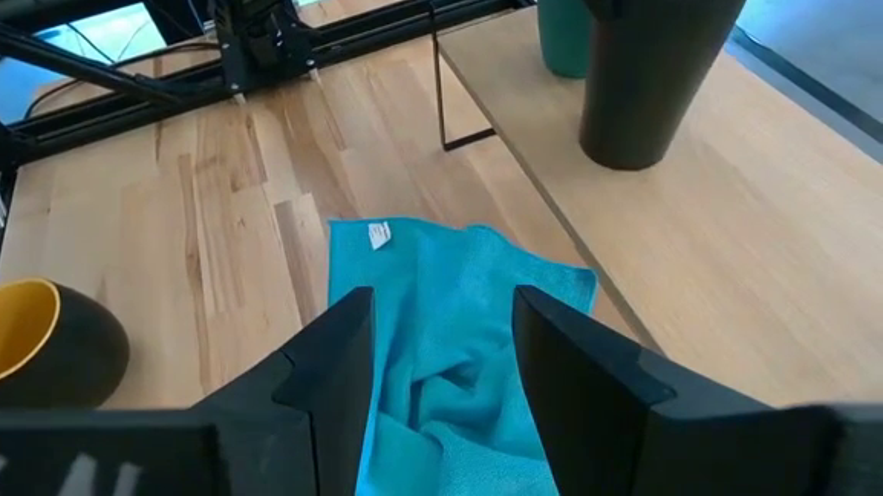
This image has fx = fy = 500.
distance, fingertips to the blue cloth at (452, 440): 11.1 inches.
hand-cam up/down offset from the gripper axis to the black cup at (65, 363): 7.0 inches down.
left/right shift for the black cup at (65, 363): 10.7 inches to the left.
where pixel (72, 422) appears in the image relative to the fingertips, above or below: Below.
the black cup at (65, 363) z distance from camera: 14.9 inches.
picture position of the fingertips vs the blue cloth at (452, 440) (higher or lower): Higher.
